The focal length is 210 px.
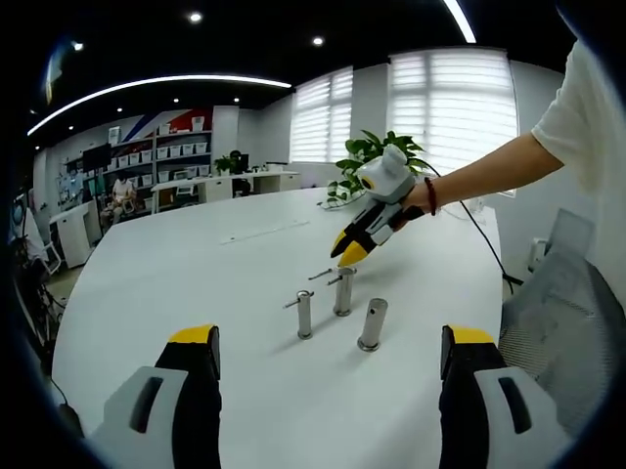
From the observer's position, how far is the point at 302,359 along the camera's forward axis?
7.83 inches

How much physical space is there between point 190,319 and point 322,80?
4359 mm

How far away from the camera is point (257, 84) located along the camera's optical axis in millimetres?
3825

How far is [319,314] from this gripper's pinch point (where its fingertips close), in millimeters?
163

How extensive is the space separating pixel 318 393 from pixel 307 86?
4.775 metres

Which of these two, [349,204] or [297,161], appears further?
[297,161]

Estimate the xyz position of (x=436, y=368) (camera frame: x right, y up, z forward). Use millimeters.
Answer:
(124, -148, 176)

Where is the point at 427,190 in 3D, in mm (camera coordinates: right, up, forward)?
(159, 76, 295)

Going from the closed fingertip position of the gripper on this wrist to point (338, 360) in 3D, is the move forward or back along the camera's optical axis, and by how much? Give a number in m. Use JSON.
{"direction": "forward", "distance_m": 0.084}

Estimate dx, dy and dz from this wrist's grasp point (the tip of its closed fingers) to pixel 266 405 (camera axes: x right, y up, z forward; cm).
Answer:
(-5.9, -9.6, 2.3)

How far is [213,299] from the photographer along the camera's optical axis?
0.278m

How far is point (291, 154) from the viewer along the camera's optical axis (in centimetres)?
429.3

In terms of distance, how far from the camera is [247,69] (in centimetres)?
309.3

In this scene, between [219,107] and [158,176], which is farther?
[219,107]

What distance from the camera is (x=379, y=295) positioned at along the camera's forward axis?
316 mm

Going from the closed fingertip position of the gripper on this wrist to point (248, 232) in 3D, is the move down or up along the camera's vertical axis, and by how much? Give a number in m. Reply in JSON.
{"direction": "up", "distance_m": 0.076}

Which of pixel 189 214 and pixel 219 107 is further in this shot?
pixel 219 107

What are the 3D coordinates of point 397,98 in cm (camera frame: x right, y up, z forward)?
(97.3, 193.7, 227.0)

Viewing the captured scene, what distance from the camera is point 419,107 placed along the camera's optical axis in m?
2.101

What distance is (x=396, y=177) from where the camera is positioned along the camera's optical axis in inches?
11.29

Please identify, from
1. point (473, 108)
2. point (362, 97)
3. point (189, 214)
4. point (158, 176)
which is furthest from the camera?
point (158, 176)

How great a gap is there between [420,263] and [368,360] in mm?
288

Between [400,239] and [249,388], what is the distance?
51.3 centimetres

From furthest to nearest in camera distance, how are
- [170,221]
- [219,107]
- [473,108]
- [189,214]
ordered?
[219,107], [473,108], [189,214], [170,221]

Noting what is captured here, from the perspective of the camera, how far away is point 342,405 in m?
0.145

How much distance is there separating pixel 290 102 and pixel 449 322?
16.740 ft

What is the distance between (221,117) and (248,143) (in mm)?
1112
